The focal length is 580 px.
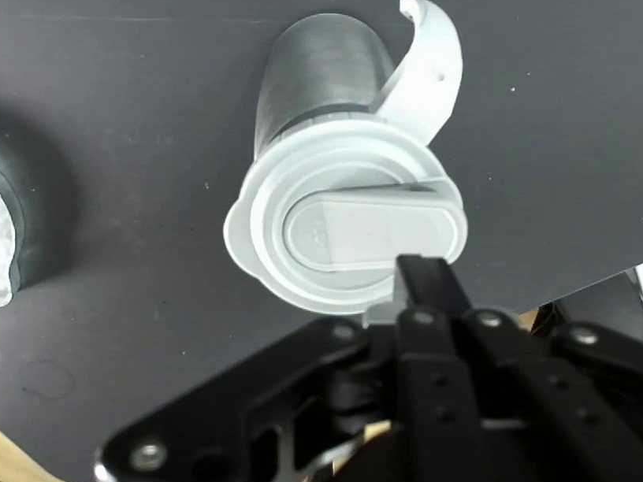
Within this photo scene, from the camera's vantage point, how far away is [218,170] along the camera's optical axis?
467 mm

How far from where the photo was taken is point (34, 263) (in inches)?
20.03

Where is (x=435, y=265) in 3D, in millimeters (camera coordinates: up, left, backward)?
(-7, -32, -160)

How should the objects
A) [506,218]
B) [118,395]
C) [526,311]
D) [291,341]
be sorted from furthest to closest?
1. [118,395]
2. [526,311]
3. [506,218]
4. [291,341]

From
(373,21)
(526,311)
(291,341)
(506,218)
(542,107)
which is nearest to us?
(291,341)

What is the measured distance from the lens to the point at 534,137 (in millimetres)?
459

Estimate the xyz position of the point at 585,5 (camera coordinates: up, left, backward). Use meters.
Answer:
(0.168, -0.188, -0.410)

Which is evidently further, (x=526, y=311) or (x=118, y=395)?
(x=118, y=395)

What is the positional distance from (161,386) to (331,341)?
511 mm

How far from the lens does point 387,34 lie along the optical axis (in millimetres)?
417

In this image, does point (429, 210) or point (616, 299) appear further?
point (616, 299)

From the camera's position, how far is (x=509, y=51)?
0.42 metres

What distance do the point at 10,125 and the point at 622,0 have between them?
1.517ft

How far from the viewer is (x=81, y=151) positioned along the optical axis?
457 mm

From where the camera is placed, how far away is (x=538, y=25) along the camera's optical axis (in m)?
0.42

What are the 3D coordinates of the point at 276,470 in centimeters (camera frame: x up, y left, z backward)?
(-4.1, 0.8, -10.4)

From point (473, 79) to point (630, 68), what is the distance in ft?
0.39

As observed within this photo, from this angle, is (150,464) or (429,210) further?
(429,210)

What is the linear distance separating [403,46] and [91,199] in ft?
0.91

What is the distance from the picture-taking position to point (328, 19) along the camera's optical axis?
392 millimetres

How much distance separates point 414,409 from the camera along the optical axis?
9.1cm

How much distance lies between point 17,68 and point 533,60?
0.38 metres

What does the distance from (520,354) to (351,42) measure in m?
0.27
